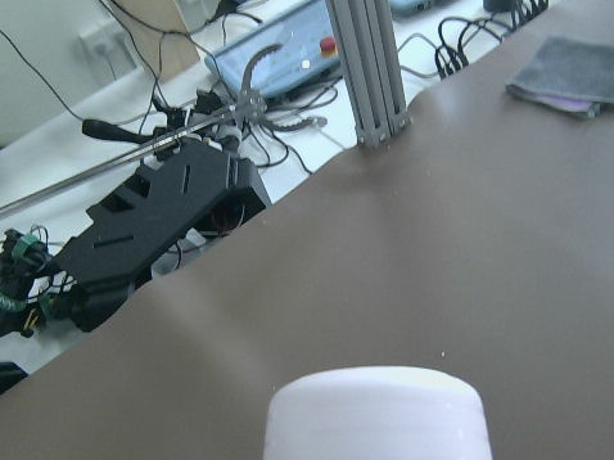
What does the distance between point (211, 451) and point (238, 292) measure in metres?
0.20

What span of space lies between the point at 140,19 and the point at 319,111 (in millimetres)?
363

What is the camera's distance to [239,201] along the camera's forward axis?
0.85 metres

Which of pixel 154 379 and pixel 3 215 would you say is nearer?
pixel 154 379

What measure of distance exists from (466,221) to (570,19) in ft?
1.60

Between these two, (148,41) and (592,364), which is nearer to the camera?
(592,364)

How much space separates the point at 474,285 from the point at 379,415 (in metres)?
0.52

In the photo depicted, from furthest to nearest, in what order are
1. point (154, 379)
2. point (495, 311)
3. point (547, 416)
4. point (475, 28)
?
point (475, 28) → point (154, 379) → point (495, 311) → point (547, 416)

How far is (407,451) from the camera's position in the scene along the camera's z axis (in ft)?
0.43

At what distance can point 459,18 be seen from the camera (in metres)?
1.17

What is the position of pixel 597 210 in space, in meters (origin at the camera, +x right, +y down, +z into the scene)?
(0.329, -0.023, 0.661)

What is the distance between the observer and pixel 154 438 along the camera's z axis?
23.28 inches

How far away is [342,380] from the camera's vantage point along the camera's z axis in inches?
5.77

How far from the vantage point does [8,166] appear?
4.171 feet

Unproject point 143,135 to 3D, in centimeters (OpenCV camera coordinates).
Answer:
(-29.4, -16.9, 110.4)

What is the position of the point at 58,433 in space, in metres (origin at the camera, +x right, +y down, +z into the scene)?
(-0.259, 0.213, 0.628)

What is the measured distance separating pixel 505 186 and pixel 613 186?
121 mm

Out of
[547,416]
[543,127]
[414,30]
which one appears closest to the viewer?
[547,416]

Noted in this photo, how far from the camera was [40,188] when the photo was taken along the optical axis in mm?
1195

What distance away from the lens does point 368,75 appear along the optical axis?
67.2 centimetres

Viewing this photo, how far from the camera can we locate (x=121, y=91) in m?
1.35

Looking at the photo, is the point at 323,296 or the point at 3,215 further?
the point at 3,215

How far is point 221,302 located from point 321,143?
16.85 inches
